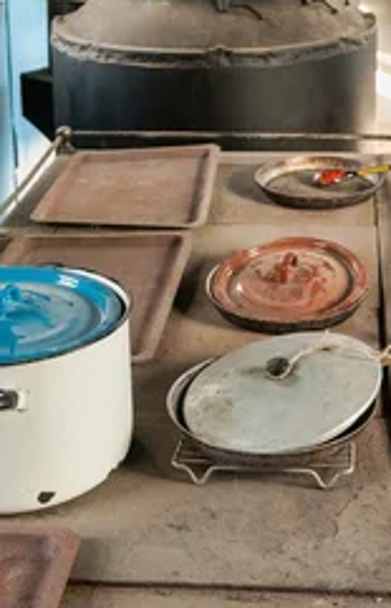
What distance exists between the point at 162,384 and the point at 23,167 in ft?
16.8

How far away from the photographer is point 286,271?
2.72 m

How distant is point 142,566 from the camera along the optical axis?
1.88 m

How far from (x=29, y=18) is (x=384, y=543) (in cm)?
582

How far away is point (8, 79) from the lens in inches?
269

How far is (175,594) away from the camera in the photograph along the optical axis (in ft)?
5.97

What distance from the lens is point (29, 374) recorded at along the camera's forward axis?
1.79m

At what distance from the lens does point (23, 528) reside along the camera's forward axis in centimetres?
192

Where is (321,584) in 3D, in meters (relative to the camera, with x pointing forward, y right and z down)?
(1.81, 0.18, 0.41)

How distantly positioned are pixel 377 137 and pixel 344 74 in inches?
30.8

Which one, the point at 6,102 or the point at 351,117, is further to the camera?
the point at 6,102

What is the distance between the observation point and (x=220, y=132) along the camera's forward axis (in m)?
4.10

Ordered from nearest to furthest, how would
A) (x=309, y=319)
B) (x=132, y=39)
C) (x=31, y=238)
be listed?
1. (x=309, y=319)
2. (x=31, y=238)
3. (x=132, y=39)

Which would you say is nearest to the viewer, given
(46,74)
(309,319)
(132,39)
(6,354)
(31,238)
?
(6,354)

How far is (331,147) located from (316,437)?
2303mm

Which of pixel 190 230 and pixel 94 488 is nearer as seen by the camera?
pixel 94 488

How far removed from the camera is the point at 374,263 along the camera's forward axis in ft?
9.47

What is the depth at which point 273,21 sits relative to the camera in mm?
4239

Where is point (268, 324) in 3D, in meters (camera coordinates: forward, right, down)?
(2.53, 0.15, 0.04)

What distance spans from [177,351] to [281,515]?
609 mm

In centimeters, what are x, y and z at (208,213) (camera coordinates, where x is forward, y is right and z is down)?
(319, 3, -24)

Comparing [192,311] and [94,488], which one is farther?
[192,311]

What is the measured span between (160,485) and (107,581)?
0.85 ft
